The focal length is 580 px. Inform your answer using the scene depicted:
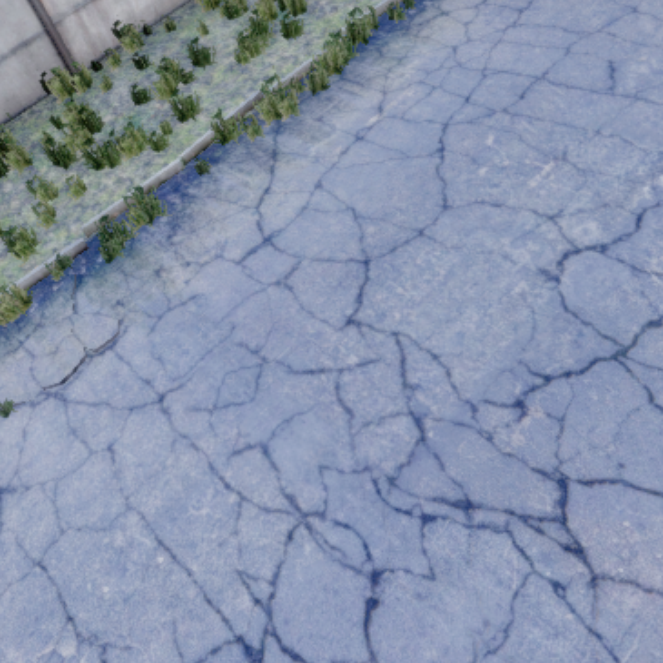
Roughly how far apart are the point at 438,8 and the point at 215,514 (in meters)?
7.18

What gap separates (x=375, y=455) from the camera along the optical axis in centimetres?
470

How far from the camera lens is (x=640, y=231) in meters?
5.39

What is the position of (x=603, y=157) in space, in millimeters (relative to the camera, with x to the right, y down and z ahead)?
(2595, -1734, 5905)

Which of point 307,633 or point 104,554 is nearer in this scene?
point 307,633

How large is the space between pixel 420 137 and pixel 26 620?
5843 mm

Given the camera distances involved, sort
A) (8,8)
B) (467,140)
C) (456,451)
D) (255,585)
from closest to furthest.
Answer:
(255,585), (456,451), (467,140), (8,8)

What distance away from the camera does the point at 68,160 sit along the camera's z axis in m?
7.44

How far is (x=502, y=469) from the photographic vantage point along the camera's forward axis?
4.52 meters

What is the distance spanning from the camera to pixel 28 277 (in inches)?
244

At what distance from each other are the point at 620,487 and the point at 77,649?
3.88 metres

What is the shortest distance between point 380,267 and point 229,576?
2914mm

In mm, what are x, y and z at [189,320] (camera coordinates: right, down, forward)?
(-1421, -125, 5665)

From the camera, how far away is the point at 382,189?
6.18 metres

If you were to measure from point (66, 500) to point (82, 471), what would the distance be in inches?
10.0

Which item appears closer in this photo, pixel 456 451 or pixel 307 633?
pixel 307 633

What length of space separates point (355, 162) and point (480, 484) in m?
3.64

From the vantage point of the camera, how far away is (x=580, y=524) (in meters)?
4.27

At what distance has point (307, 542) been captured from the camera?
14.6 feet

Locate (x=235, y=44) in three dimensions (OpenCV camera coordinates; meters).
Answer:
(-1.49, -4.49, 8.42)

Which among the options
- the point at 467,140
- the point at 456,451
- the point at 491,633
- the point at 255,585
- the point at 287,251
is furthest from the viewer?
the point at 467,140

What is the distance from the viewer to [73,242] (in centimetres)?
659

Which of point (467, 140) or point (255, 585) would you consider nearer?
point (255, 585)
